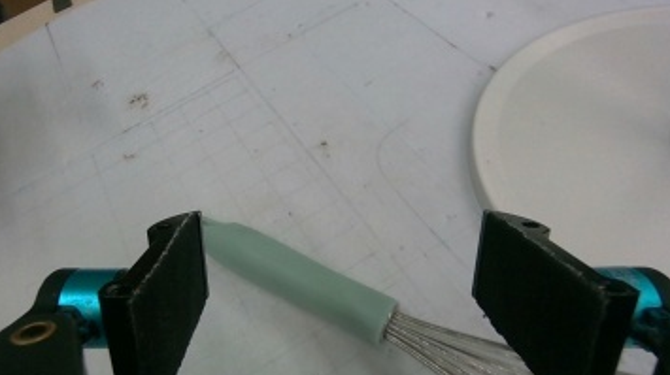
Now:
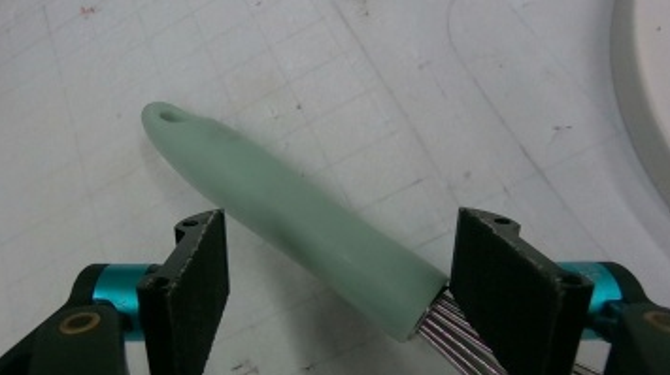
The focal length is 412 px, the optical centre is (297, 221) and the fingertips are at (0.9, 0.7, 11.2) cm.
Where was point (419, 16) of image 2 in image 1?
[360, 156]
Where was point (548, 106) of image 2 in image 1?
[441, 205]
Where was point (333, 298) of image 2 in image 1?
[328, 333]
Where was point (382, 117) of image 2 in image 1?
[345, 217]
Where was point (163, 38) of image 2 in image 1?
[189, 173]
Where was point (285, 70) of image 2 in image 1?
[278, 191]
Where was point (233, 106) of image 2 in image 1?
[244, 216]
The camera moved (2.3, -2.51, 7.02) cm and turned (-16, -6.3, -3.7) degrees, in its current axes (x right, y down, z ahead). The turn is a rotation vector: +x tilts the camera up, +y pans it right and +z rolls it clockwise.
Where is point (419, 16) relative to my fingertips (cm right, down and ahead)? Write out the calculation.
Same point in image 1: (360, 156)
Lens distortion: small, but the point shifts too little to triangulate reliably
Estimated depth ≈ 15.0 cm
Right of the camera = (x - centre x) * depth / focal length = (419 - 297) * 15.0 / 412 = 4.4 cm
Down from the camera = (y - centre y) * depth / focal length = (16 - 221) * 15.0 / 412 = -7.5 cm
Offset = (right, down, depth) - fingertips = (4.4, -7.5, 15.0) - (0.9, 0.7, 11.2) = (3.5, -8.2, 3.8) cm
Between the fingers? no
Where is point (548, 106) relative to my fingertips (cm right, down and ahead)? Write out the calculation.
Same point in image 1: (441, 205)
Lens distortion: small
Without the rotation = (441, 205) rotated by (16, 6.3, 3.7) degrees = (508, 94)
Shift in x = 508 - 548 = -40 px
Pixels from centre = 508 - 297 = 211 px
Depth = (focal length * move right - pixels from centre * move ahead) / shift = (412 * 2.3 - 211 * 7.02) / (-40) = (947.6 - 1481.22) / (-40) = -533.62 / (-40) = 13.3 cm
Right of the camera = (x - centre x) * depth / focal length = (548 - 297) * 13.3 / 412 = 8.1 cm
Down from the camera = (y - centre y) * depth / focal length = (106 - 221) * 13.3 / 412 = -3.7 cm
Offset = (right, down, depth) - fingertips = (8.1, -3.7, 13.3) - (0.9, 0.7, 11.2) = (7.2, -4.4, 2.1) cm
Between the fingers? no
